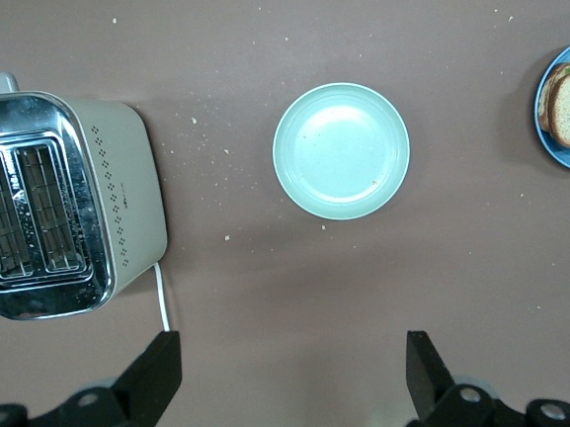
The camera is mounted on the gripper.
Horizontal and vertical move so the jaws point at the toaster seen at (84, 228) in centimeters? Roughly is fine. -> 24 centimeters to the left, 0 centimeters up
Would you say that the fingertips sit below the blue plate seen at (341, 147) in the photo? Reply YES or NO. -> YES
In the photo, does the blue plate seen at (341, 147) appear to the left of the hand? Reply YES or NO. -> NO
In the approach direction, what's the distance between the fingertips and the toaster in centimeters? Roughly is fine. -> approx. 24 centimeters
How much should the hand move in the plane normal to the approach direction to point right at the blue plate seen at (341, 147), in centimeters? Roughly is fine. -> 4 centimeters to the right, 9 centimeters up
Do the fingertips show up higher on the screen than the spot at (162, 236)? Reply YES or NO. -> NO
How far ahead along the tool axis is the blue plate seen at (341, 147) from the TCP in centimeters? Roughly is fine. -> approx. 42 centimeters
